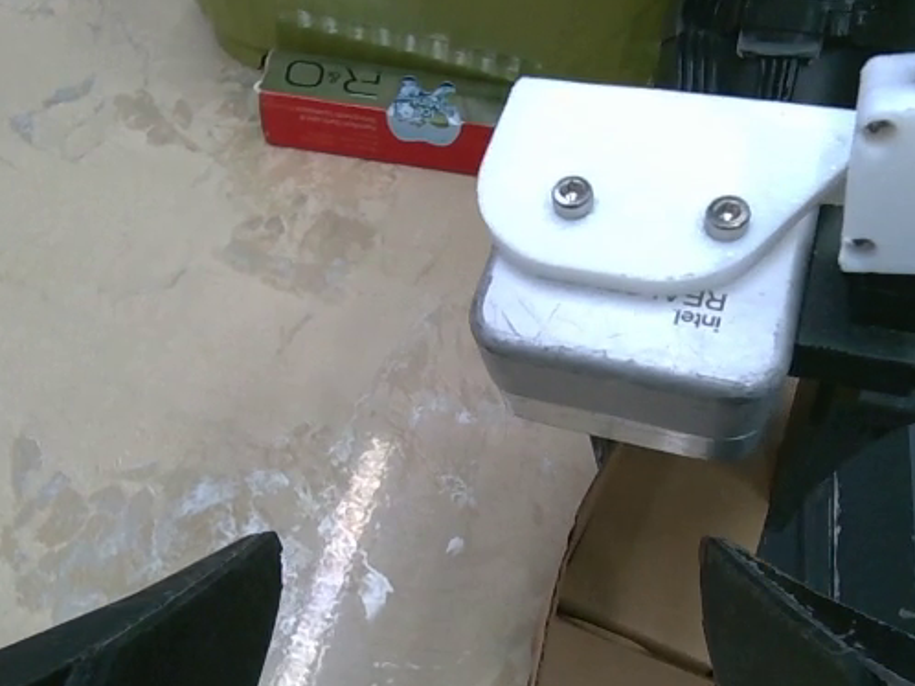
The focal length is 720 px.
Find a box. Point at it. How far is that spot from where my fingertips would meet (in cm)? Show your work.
Where the fingertips would meet: at (486, 551), depth ≈ 14.8 cm
Box: at (357, 109), depth ≈ 46.4 cm
Ahead = object depth - fingertip depth = 46.4 - 14.8 = 31.6 cm
Right of the fingertips ≈ -10.2 cm
Down from the fingertips ≈ -23.5 cm
Distance = √(ahead² + right² + down²) = √(31.6² + (-10.2)² + (-23.5)²) = 40.7 cm
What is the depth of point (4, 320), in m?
0.392
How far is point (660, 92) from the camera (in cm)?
9.7
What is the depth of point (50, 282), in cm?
40.9
